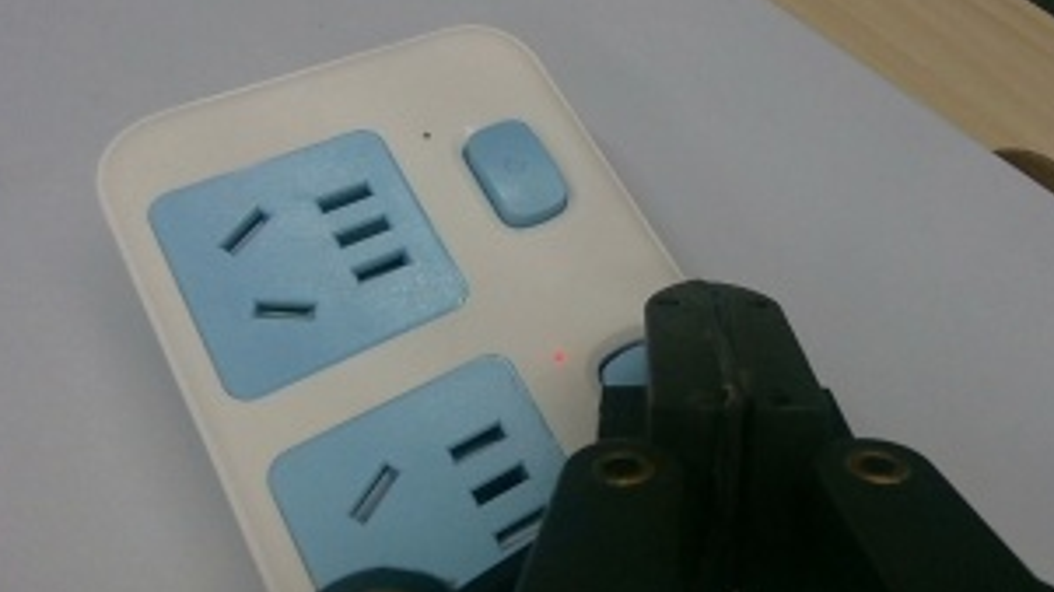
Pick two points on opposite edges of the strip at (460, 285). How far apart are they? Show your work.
Physical size: about 6.9 cm
Edge pixels: (186, 405), (635, 209)
Apparent size = sqrt((635 - 186)^2 + (405 - 209)^2) = 490 px
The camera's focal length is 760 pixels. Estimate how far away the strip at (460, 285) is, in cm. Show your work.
Distance from the camera = focal length * physical size / apparent size = 760 * 6.9 / 490 = 10.7 cm
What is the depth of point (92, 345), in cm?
12.5
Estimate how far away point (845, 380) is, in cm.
15.3
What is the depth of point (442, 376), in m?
0.105
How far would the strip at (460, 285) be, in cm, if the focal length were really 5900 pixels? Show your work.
Distance from the camera = focal length * physical size / apparent size = 5900 * 6.9 / 490 = 83.1 cm
